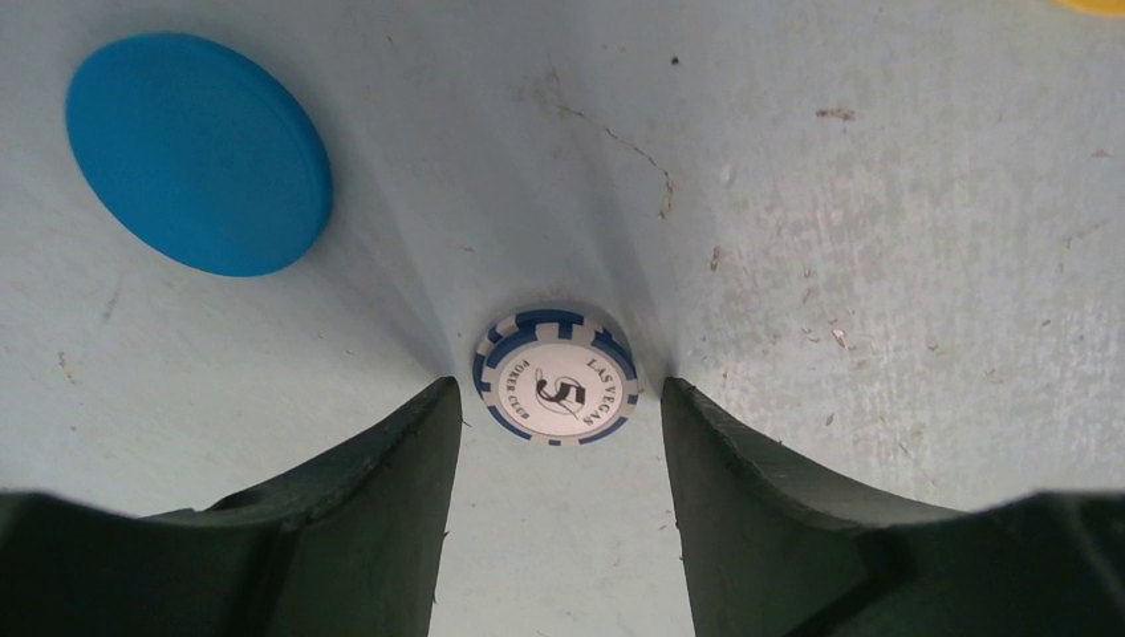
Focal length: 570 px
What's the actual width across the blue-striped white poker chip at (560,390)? 4.0 cm
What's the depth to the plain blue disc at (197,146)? 11.3 cm
